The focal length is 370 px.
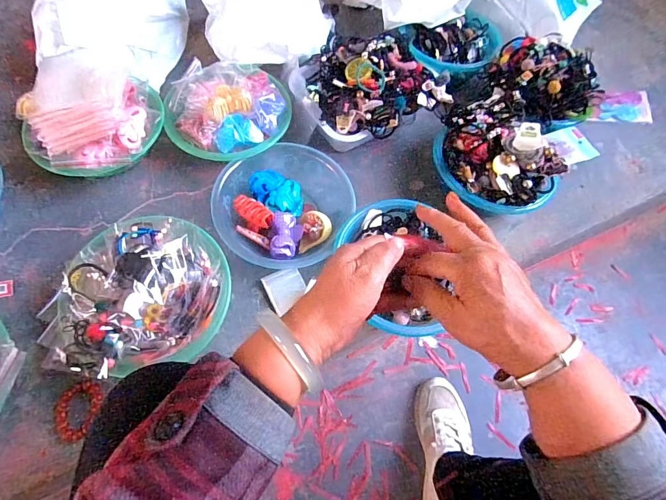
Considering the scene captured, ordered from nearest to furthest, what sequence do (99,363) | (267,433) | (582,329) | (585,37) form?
(267,433), (99,363), (582,329), (585,37)

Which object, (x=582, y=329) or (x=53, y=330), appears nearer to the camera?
(x=53, y=330)

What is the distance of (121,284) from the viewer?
50.5 cm

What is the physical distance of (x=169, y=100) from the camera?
683mm

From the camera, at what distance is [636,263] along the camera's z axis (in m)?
0.983

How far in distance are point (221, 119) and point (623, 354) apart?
97.5 centimetres

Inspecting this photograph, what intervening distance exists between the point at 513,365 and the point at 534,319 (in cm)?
3.4

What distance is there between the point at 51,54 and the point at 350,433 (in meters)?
0.924

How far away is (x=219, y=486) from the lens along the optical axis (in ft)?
0.783

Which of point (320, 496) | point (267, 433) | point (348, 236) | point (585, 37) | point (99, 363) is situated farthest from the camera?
point (585, 37)

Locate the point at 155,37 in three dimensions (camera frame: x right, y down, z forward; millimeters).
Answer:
(-407, -486, 803)

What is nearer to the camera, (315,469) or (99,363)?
(99,363)

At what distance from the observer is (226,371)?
0.254 meters

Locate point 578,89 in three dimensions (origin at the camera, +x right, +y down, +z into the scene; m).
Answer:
(0.472, -0.313, 0.748)

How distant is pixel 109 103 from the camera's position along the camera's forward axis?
58.0 centimetres

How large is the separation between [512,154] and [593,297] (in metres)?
0.481

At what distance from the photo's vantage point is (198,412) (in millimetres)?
241

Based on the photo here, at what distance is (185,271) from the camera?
534mm

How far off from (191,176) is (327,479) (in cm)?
61.4

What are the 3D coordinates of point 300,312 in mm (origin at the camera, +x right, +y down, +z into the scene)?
(-26, 46, 282)

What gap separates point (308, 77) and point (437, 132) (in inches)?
11.43

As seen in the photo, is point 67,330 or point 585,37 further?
point 585,37

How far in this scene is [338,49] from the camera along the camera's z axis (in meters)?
0.722
